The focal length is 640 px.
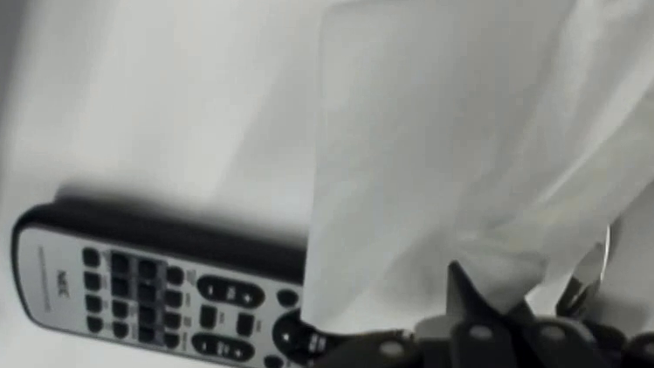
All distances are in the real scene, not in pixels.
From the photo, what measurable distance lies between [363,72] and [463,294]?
59 millimetres

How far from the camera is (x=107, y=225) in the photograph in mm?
197

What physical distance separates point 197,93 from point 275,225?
0.048 m

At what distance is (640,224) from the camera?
18.9 centimetres

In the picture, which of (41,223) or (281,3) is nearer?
(281,3)

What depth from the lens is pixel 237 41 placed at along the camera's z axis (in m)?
0.173

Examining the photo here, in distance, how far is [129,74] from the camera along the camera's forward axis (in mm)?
182

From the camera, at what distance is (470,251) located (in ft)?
0.504

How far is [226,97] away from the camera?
0.599 feet

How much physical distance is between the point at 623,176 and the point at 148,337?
0.153m

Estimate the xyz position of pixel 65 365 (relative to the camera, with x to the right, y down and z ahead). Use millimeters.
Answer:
(-105, 74, 259)

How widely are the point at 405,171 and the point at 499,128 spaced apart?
0.083 ft

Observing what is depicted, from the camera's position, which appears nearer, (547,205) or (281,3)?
(547,205)

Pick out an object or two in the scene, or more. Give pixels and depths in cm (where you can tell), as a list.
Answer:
- white napkin [443, 135]: 15.5 cm
- remote control [147, 291]: 19.9 cm
- spoon [586, 274]

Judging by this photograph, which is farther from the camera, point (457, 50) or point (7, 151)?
point (7, 151)

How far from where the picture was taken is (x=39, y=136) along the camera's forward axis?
0.197 meters

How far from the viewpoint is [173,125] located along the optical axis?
0.190 m

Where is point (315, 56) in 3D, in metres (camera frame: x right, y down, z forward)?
(-0.003, -0.033, 0.173)
